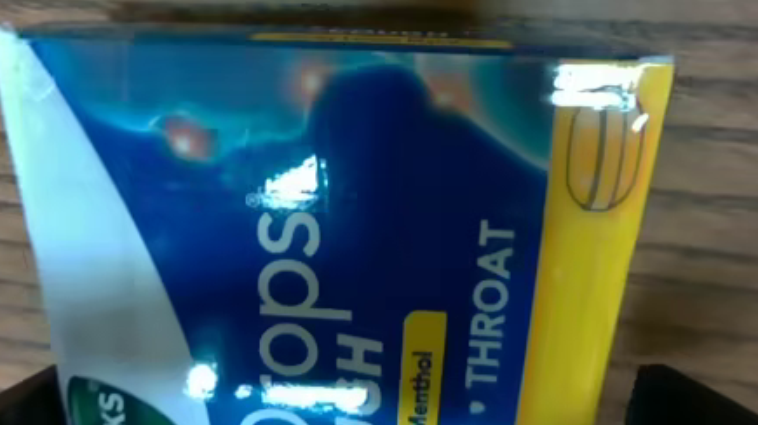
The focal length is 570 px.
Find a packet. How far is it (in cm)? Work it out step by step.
Location: (335, 206)
Opposite edges: (38, 264), (623, 275)
Size in pixels = √((623 - 38)² + (275 - 264)²) = 585 px
True size ≈ 7.0 cm
Depth = focal length · true size / size in pixels = 570 · 7.0 / 585 = 6.8 cm
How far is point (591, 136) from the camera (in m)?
0.060
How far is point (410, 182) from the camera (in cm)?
6.2
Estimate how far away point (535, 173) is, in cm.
6.1
